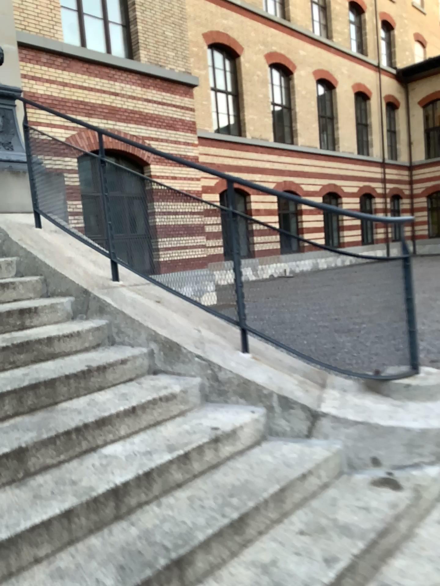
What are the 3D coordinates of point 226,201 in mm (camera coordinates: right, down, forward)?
(44, -473, 2678)

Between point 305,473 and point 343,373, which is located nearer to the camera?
point 305,473

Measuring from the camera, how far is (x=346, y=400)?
7.97 feet

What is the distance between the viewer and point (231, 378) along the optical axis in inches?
96.3

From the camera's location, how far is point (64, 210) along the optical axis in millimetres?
3555

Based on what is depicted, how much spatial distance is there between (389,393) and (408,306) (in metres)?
0.49

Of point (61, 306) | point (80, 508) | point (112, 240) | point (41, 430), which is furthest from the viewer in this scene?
point (112, 240)

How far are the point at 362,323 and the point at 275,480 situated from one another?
101cm

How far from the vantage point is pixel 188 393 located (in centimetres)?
242

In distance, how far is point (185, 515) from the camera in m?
1.76

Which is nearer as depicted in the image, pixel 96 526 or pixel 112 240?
pixel 96 526

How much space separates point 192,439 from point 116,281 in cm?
142

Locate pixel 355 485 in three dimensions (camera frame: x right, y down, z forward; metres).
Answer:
(0.60, 0.87, 2.12)

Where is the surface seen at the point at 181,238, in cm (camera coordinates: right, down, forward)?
(-22, -29, 286)

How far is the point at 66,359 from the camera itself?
98.3 inches

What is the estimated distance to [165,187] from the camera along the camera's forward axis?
113 inches

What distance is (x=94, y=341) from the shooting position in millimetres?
2740

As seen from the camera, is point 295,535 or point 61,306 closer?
point 295,535

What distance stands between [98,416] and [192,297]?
996 mm

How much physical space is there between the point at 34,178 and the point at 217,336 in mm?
2077

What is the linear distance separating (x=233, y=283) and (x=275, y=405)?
2.34 ft

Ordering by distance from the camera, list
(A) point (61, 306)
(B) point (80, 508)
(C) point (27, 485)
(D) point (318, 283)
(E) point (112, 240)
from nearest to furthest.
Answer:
(B) point (80, 508) < (C) point (27, 485) < (D) point (318, 283) < (A) point (61, 306) < (E) point (112, 240)

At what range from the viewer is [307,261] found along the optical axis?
2.57m
